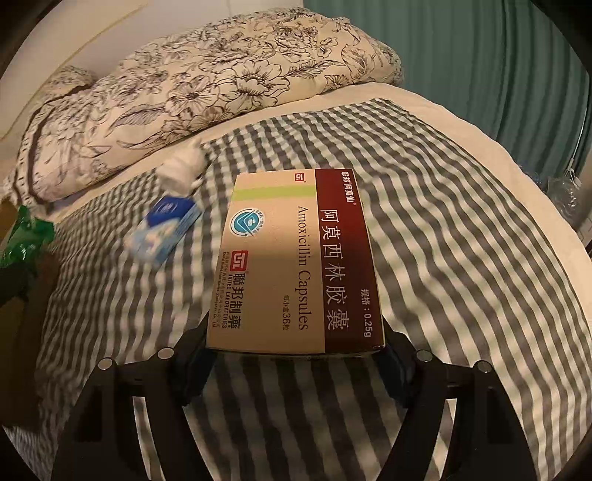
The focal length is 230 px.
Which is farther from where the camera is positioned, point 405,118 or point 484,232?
point 405,118

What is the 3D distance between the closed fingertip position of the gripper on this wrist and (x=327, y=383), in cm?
4.5

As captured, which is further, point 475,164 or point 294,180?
point 475,164

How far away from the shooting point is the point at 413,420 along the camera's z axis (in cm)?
4.2

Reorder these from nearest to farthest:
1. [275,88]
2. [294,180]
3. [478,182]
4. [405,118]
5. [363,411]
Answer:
[363,411] < [294,180] < [478,182] < [405,118] < [275,88]

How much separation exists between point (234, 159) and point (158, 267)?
148 millimetres

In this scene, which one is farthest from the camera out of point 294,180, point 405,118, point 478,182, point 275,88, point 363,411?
point 275,88

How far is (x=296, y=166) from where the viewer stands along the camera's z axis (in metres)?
0.22

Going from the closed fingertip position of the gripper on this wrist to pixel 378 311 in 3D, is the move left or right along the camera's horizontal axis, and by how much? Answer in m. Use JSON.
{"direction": "right", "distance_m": 0.032}

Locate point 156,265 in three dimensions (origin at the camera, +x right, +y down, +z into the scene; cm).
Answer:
(-12.3, 1.5, 17.5)

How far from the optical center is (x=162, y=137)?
1.082 feet

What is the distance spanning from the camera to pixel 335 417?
93 millimetres

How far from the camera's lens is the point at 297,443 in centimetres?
8.6

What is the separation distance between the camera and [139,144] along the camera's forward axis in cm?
32.0

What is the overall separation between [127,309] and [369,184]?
0.24 meters

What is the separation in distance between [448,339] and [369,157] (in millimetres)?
181

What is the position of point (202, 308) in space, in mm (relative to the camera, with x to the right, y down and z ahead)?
(-65, 41, 146)

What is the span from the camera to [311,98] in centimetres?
38.2

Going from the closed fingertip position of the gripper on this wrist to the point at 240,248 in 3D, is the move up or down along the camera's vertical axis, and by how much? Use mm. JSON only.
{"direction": "up", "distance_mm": 36}

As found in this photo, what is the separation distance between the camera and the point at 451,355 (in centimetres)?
9.6

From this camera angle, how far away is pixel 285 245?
4.13 inches

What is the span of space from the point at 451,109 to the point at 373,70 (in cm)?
143.1

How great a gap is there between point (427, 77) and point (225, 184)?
161.5 centimetres

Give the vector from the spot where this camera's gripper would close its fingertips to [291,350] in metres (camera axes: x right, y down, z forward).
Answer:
(-0.003, 0.002, -0.049)

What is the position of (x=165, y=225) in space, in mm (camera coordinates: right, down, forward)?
(-117, -21, 182)

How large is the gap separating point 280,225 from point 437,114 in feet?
1.23

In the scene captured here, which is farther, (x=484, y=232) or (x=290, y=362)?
(x=484, y=232)
